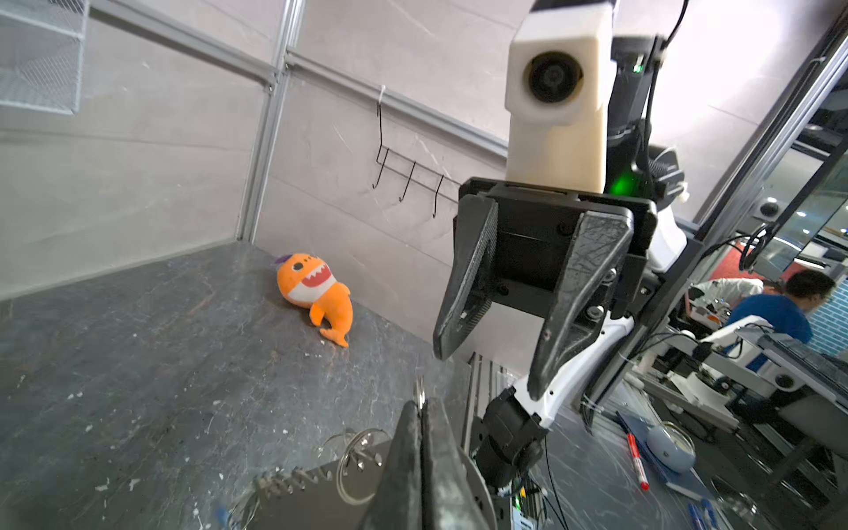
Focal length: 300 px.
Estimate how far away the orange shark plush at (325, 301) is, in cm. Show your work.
True span: about 21.2 cm
Edges: (281, 257), (351, 326)
Span in pixels = sqrt((351 - 281)^2 + (326 - 257)^2) = 98 px
Distance = focal length * true span / span in pixels = 300 * 21.2 / 98 = 64.9 cm
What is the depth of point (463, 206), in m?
0.156
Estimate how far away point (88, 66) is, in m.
0.436
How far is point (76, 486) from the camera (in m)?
0.299
